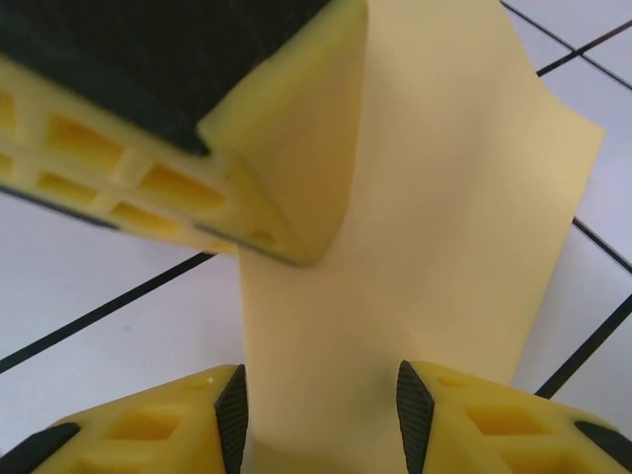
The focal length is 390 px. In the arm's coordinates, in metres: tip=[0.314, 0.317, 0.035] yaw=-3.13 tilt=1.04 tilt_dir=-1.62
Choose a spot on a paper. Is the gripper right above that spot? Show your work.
Paper: pixel (434, 227)
Where the gripper would land: (316, 402)
Gap right in the image ≈ 0.044 m
Gap up in the image ≈ 0.060 m
Image right, in the arm's axes = (cos(yaw), sin(yaw)) = (cos(-3.13), sin(-3.13)) = (-1.000, -0.012)
Image up, in the arm's axes = (-sin(yaw), cos(yaw)) = (0.012, -1.000)
Move = gap right × image right + gap up × image up = 0.044 × (-1.000, -0.012) + 0.060 × (0.012, -1.000) = (-0.043, -0.061) m
Target = tip + move = (0.314, 0.317) + (-0.043, -0.061) = (0.271, 0.256) m
Length of the move = √((-0.043)² + (-0.061)²) = 0.075 m
Lined up (within 0.02 m)? 0.075 ≥ 0.02, so no
